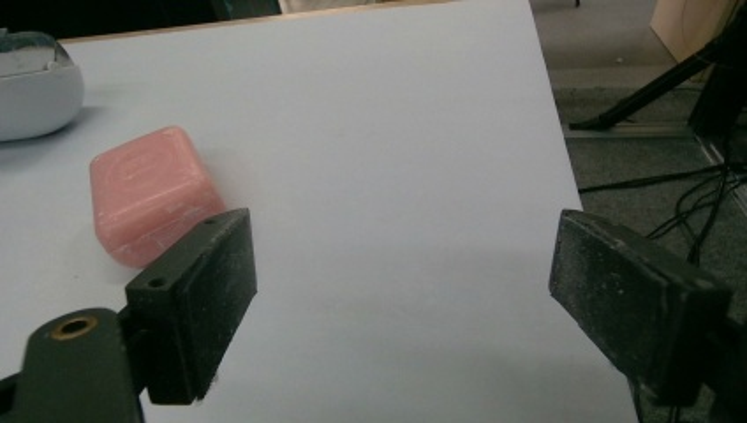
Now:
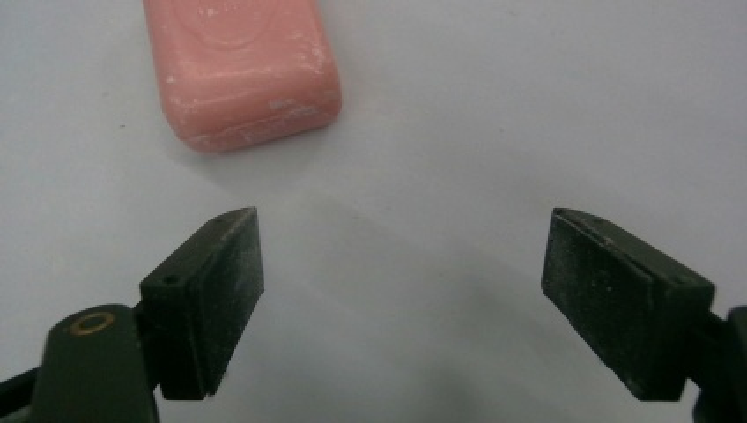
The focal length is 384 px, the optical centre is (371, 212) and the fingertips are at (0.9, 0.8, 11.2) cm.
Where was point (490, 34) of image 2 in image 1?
[328, 150]
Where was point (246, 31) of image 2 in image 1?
[151, 178]
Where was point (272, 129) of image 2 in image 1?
[175, 232]
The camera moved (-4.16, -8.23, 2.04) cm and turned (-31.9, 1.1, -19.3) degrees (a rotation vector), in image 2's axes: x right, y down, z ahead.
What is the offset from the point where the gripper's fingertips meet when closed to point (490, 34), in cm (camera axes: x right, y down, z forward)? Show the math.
In image 1: (328, 150)
Lens distortion: small
With the camera's turn undone = (328, 150) rotated by (31.9, -1.1, 19.3) degrees = (380, -136)
Disparity in y = -136 − 34 = -170 px
Pixels from centre = -136 − 212 = -348 px
Depth = (focal length × move down − pixels from centre × move ahead) / disparity = (384 × (-8.23) − (-348) × 2.04) / (-170) = (-3160.32 − (-709.92)) / (-170) = -2450.4 / (-170) = 14.4 cm
Right of the camera = (x − centre x) × depth / focal length = (490 − 371) × 14.4 / 384 = 4.5 cm
Down from the camera = (y − centre y) × depth / focal length = (34 − 212) × 14.4 / 384 = -6.7 cm
From the fingertips = (right, down, depth) − fingertips = (4.5, -6.7, 14.4) − (0.9, 0.8, 11.2) = (3.6, -7.5, 3.2) cm
Between the fingers? no
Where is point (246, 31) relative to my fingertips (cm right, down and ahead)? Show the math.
In image 1: (151, 178)
Lens distortion: small
With the camera's turn undone = (151, 178) rotated by (31.9, -1.1, 19.3) degrees = (143, -185)
Disparity in y = -185 − 31 = -216 px
Pixels from centre = -185 − 212 = -397 px
Depth = (focal length × move down − pixels from centre × move ahead) / disparity = (384 × (-8.23) − (-397) × 2.04) / (-216) = (-3160.32 − (-809.88)) / (-216) = -2350.44 / (-216) = 10.9 cm
Right of the camera = (x − centre x) × depth / focal length = (246 − 371) × 10.9 / 384 = -3.5 cm
Down from the camera = (y − centre y) × depth / focal length = (31 − 212) × 10.9 / 384 = -5.1 cm
From the fingertips = (right, down, depth) − fingertips = (-3.5, -5.1, 10.9) − (0.9, 0.8, 11.2) = (-4.4, -5.9, -0.3) cm
Between the fingers? no
